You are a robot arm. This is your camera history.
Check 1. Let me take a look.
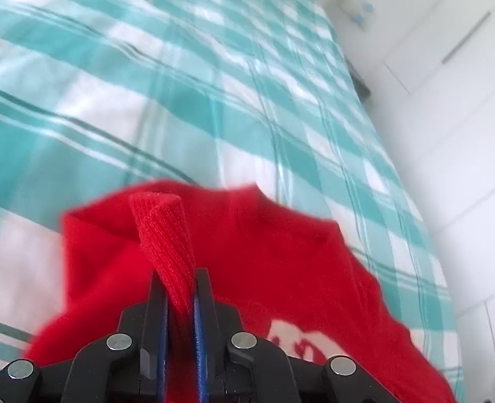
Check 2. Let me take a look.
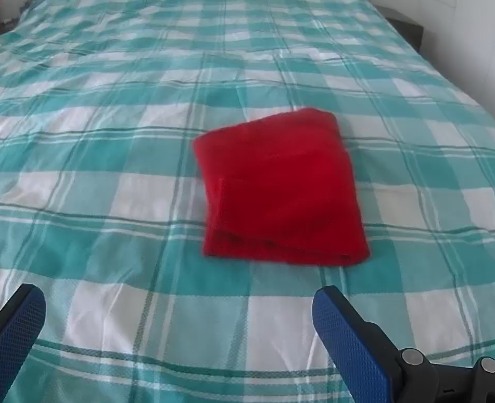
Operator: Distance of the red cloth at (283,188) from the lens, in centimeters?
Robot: 36.1
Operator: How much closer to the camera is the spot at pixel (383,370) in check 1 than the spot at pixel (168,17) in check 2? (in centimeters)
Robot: 67.3
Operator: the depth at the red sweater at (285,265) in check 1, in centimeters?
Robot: 32.0
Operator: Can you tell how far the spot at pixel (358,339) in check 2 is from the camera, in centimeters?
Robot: 8.4
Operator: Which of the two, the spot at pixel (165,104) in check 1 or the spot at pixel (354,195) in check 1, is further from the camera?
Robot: spot at pixel (354,195) in check 1
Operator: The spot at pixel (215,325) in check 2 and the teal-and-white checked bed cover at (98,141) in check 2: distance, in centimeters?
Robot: 33.7
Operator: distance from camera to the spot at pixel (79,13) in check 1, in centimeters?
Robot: 32.9
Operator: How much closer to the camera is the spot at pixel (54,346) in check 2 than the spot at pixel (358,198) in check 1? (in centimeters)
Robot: 29.4
